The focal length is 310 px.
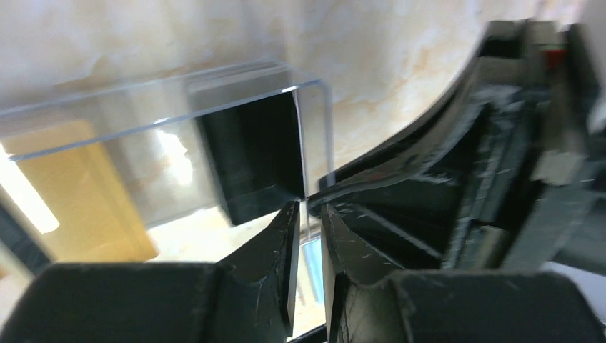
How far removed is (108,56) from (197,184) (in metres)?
0.09

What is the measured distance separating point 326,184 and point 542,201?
112 mm

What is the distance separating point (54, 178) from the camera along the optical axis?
0.14m

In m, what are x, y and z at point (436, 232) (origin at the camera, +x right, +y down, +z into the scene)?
(0.056, 0.026, 0.133)

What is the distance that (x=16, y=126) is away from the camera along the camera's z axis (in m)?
0.14

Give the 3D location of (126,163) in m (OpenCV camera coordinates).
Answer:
(-0.104, -0.004, 0.177)

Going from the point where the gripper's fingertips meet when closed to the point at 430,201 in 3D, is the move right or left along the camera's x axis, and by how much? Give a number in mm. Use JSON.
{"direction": "right", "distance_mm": 51}

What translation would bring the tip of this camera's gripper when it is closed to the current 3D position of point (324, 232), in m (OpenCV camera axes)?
(0.006, 0.002, -0.041)

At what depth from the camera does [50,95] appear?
0.15 metres

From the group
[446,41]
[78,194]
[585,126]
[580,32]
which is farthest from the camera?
[446,41]

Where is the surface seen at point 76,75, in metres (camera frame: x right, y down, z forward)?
(-0.111, -0.046, 0.147)

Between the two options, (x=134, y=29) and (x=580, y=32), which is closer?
(x=580, y=32)

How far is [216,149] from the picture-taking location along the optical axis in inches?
6.49

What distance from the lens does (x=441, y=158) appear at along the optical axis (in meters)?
0.10

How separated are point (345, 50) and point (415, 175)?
0.397ft

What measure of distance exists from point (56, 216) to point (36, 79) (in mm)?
64

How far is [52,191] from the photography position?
0.450 ft

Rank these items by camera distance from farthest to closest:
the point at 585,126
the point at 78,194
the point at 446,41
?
the point at 446,41 → the point at 78,194 → the point at 585,126

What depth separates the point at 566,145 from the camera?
6.9cm

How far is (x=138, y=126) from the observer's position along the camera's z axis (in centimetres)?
16.9

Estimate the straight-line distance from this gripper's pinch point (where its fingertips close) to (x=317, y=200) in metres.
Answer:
0.02

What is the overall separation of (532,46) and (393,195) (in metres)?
0.07

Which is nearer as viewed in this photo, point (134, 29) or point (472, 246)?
point (472, 246)

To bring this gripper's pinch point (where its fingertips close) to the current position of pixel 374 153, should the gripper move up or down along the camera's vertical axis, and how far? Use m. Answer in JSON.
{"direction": "up", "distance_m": 0.028}

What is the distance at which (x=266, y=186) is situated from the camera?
0.18 meters

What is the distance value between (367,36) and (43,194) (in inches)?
7.80
